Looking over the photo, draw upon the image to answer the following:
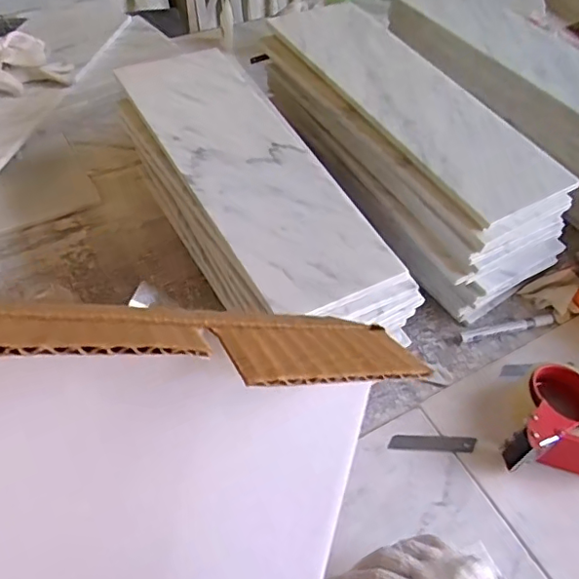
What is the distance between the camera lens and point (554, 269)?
0.773m

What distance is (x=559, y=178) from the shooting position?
0.635 metres

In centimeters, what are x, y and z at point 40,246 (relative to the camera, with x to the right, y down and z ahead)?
(-35.3, -6.1, 77.1)

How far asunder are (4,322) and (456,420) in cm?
58.3

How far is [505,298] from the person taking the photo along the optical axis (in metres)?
0.776

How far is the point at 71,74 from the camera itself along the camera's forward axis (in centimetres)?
87.1

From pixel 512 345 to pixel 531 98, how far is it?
400 mm

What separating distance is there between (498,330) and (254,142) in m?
0.403

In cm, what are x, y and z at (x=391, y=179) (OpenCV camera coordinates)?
(12.9, -13.9, 69.8)

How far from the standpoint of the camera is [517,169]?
643mm

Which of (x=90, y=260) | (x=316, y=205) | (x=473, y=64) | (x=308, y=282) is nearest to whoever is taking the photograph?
(x=308, y=282)

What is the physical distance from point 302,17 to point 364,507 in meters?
0.694

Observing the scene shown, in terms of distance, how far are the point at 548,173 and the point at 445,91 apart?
18.5 cm

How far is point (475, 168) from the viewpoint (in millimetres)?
637

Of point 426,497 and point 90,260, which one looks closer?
point 426,497

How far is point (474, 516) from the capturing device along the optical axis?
0.578 m

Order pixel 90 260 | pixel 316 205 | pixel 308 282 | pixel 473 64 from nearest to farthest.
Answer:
pixel 308 282, pixel 316 205, pixel 90 260, pixel 473 64

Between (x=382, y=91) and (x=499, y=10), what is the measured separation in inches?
16.20

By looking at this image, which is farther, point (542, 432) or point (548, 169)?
point (548, 169)

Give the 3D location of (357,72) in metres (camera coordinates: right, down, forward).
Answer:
(0.092, -0.294, 0.748)

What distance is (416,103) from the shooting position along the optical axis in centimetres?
70.8

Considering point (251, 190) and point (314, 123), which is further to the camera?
point (314, 123)

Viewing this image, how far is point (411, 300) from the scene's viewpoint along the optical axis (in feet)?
1.940
